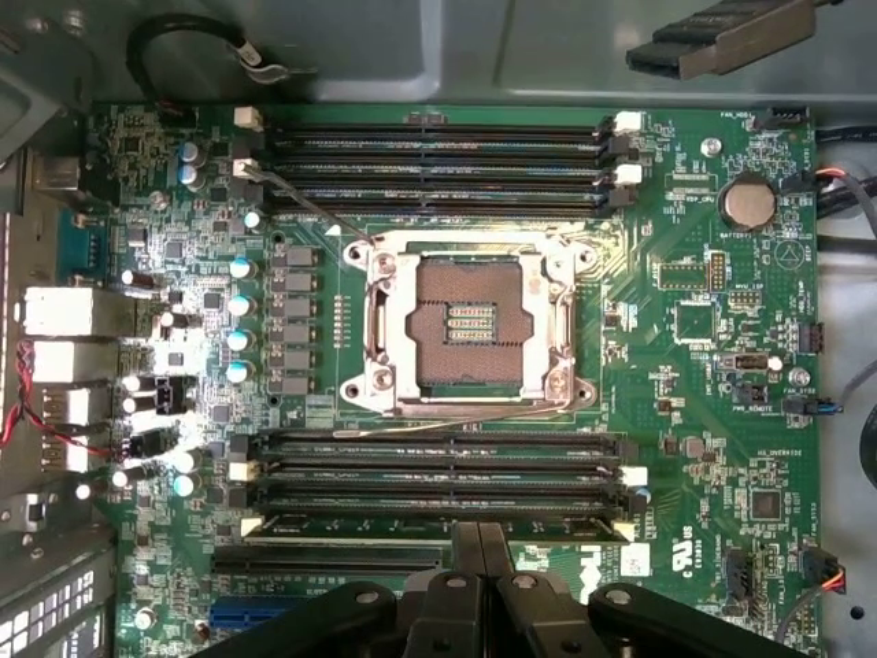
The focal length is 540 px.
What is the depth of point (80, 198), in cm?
20.7
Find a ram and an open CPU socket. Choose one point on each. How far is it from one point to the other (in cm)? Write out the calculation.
Ram: pixel (384, 524), depth ≈ 20.4 cm
Open CPU socket: pixel (466, 322), depth ≈ 21.9 cm
Gap in the image plane ≈ 8.3 cm
Depth gap = 21.9 - 20.4 = 1.5 cm
Distance = √(gap in the image plane² + depth gap²) = √(8.3² + 1.5²) = 8.4 cm
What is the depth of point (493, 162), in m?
0.22
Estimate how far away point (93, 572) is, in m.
0.20
